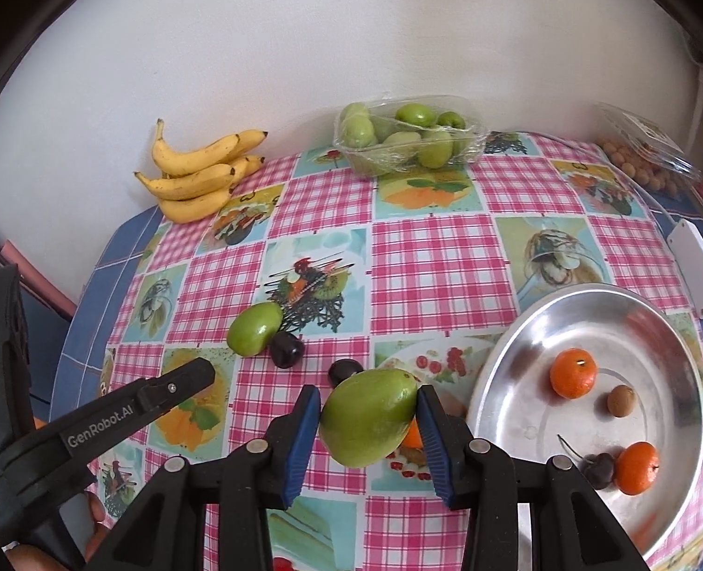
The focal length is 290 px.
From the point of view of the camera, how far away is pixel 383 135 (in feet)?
1.02

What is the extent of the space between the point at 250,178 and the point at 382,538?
50.2 cm

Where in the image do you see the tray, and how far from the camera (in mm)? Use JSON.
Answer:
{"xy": [513, 384], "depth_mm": 171}

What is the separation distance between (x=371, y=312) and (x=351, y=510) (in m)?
0.16

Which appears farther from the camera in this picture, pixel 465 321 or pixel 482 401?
pixel 465 321

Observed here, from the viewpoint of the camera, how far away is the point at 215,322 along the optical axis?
0.28 m

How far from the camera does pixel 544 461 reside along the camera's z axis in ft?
0.45

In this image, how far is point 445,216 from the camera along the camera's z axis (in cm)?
27.8

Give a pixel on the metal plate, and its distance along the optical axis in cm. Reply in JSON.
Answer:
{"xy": [518, 408], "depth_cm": 16.5}

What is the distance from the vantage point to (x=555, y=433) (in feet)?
0.48

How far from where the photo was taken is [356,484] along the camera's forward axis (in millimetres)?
167

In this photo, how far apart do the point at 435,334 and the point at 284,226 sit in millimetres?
214

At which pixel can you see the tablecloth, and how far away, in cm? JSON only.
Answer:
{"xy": [433, 266], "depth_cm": 24.9}

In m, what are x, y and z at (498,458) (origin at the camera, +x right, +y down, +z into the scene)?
(0.043, 0.049, 0.064)

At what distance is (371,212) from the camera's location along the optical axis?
0.30m

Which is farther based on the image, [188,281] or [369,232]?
[188,281]

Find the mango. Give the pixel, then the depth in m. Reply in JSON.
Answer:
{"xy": [369, 424], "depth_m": 0.107}

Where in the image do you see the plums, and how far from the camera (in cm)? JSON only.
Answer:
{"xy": [287, 349], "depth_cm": 21.9}

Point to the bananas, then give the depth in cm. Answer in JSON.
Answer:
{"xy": [195, 179], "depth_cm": 36.8}

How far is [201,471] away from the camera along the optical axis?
0.07 m

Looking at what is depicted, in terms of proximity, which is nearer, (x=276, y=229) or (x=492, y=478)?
(x=492, y=478)

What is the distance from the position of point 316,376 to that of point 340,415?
0.379 ft

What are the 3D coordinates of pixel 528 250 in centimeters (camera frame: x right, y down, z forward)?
(16.6, -3.7, 23.3)
